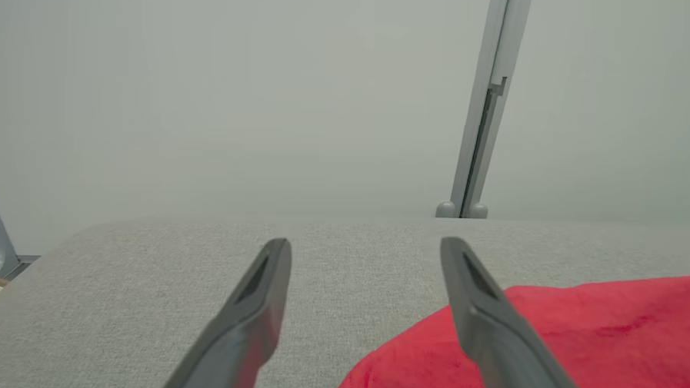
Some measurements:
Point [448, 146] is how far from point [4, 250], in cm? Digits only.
99.0
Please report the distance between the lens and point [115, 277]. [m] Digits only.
0.352
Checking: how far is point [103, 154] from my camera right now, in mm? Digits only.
769
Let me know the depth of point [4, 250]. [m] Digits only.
0.854
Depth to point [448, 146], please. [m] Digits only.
0.760
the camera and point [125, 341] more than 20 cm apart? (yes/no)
yes
